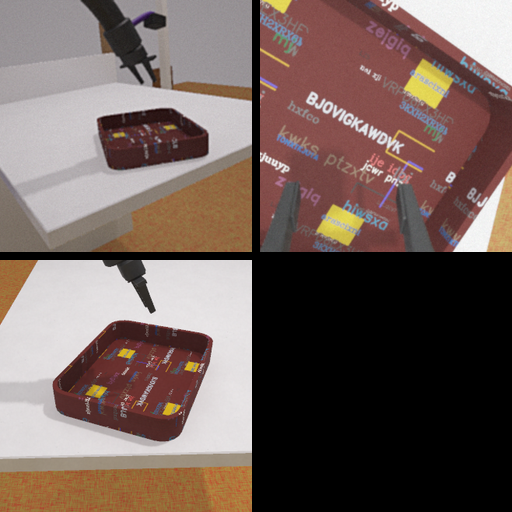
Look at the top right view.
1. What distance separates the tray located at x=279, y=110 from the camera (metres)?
about 0.232 metres
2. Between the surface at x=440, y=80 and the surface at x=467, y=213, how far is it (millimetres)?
about 100 millimetres
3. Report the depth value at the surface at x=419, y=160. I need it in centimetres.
about 27.2 centimetres
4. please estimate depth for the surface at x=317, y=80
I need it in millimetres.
about 235 millimetres
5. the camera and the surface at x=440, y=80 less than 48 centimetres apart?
yes
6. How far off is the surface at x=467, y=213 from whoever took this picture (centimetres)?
about 25.1 centimetres
